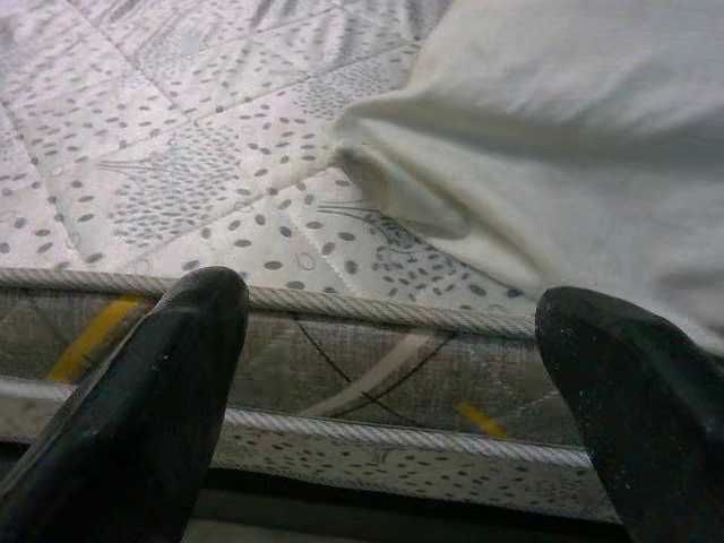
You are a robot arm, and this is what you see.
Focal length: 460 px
The range from the camera to the spot at x=166, y=158 is 29.5 centimeters.
Along the camera's viewing axis, the spot at x=451, y=217 is 23.1 centimeters out.
The camera is separated from the spot at x=227, y=189 by 27.4 centimeters.
The distance between the lens and the spot at x=477, y=96 is 19.8 centimeters.
The spot at x=76, y=399 and the spot at x=477, y=96 sit about 18.7 centimeters from each other.
From where the picture was taken, the spot at x=265, y=179 is about 27.8 centimeters away.
